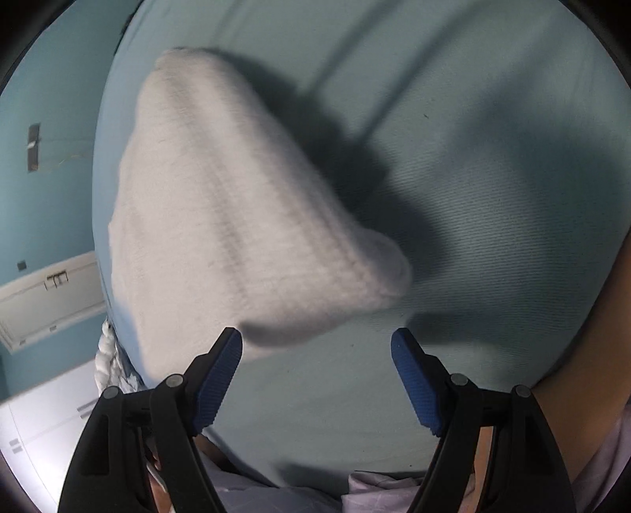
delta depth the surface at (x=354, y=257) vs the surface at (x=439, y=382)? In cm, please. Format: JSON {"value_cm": 2.9}
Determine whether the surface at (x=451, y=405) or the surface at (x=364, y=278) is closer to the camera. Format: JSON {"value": "surface at (x=451, y=405)"}
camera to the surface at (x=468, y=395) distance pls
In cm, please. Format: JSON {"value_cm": 5.9}
